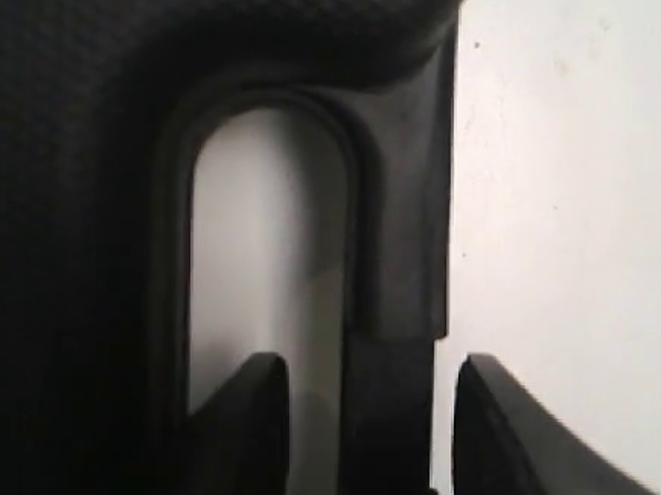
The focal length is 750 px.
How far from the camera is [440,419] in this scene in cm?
14.6

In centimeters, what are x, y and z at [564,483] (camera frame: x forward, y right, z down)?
(7.8, 2.4, 2.4)

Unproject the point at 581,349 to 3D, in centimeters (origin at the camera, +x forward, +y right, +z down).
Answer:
(15.0, 5.0, 2.1)

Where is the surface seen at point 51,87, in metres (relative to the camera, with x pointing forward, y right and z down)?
(0.084, -0.031, -0.018)

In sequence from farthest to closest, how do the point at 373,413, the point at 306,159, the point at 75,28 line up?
the point at 306,159 → the point at 373,413 → the point at 75,28

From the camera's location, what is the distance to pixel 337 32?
0.298 feet

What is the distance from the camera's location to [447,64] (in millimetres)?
111

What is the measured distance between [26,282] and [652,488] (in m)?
0.129

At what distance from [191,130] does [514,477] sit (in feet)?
0.209

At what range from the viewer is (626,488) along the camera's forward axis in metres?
0.077

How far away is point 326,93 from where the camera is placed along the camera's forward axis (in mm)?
108

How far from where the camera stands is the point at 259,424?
3.70 inches

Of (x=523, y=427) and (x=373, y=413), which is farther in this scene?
(x=373, y=413)

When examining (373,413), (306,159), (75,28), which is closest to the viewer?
(75,28)

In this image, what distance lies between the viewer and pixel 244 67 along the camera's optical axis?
9.6 cm

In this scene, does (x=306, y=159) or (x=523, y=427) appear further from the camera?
(x=306, y=159)

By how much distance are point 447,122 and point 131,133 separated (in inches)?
1.87

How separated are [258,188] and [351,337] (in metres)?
0.038

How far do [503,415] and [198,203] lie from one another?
0.230 ft

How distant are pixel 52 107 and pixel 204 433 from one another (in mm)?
41

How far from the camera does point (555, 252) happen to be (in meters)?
0.148

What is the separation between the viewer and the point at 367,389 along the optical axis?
11.5 centimetres

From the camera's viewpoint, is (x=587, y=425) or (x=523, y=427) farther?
(x=587, y=425)
